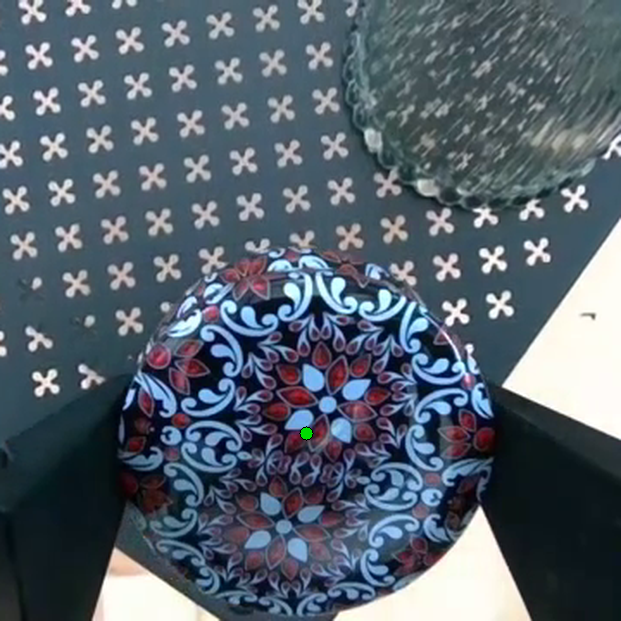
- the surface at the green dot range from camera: 3 inches
